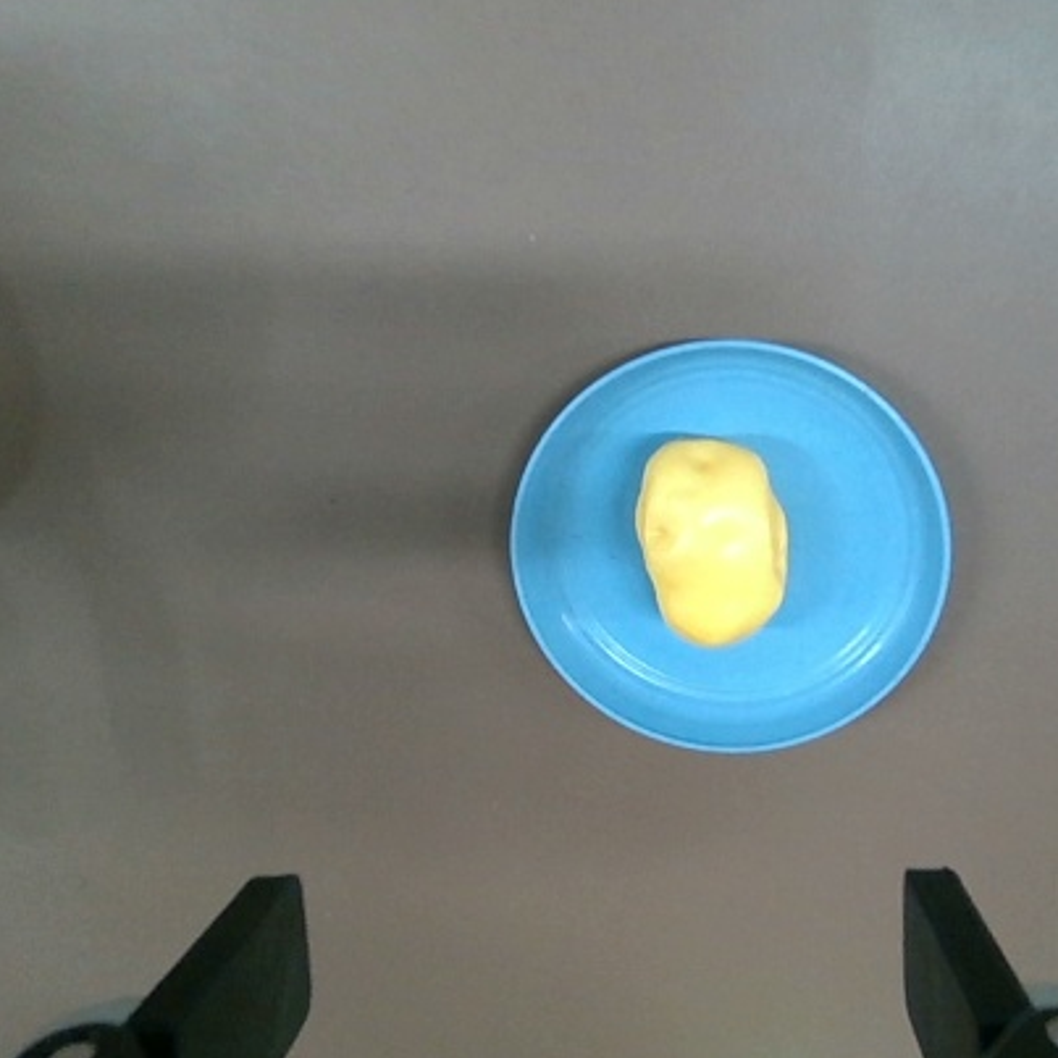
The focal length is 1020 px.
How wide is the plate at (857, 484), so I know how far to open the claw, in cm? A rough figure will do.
20cm
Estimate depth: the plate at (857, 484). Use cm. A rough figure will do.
45cm
